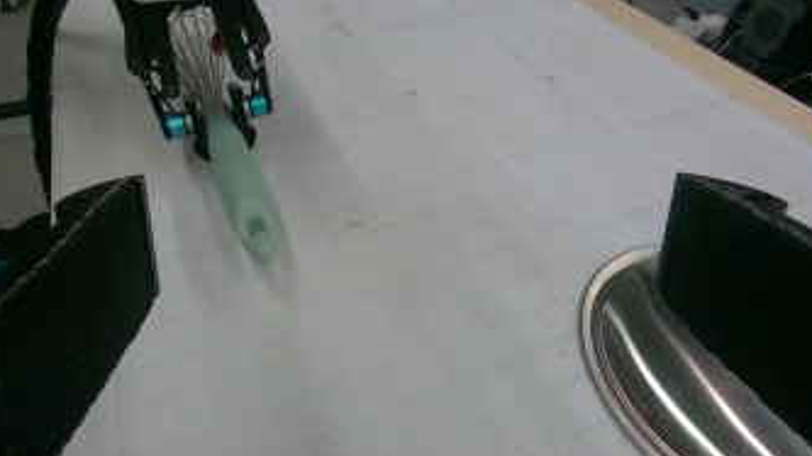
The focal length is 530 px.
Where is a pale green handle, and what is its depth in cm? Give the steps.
Location: (249, 206)
Opposite edges: (219, 191), (260, 174)
Size in pixels = √((260 - 219)² + (191 - 174)²) = 44 px
True size ≈ 2.3 cm
Depth = focal length × true size / size in pixels = 530 × 2.3 / 44 = 27.7 cm
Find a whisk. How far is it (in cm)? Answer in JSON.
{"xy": [203, 69], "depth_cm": 41.6}
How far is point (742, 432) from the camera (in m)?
0.22
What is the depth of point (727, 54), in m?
1.51
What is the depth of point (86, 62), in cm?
43.4
